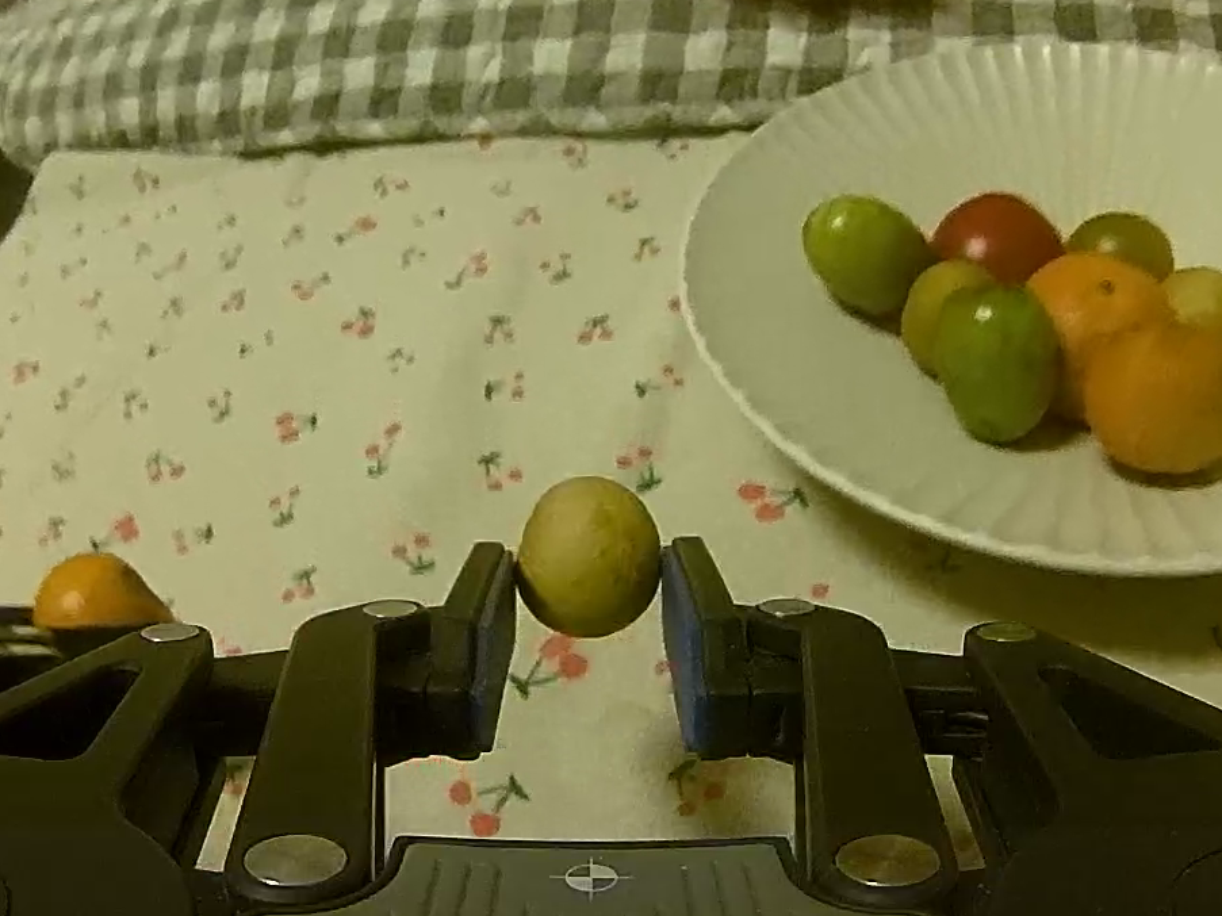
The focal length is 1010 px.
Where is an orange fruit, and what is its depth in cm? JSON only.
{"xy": [1160, 391], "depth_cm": 18.1}
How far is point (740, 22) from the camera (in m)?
0.369
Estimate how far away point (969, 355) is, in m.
0.209
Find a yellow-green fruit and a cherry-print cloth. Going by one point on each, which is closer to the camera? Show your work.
Yellow-green fruit: pixel (589, 550), depth: about 13.1 cm
Cherry-print cloth: pixel (280, 379), depth: about 32.3 cm
Compare the depths: 13.1 < 32.3
Closer to the camera: yellow-green fruit
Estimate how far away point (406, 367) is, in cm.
30.6
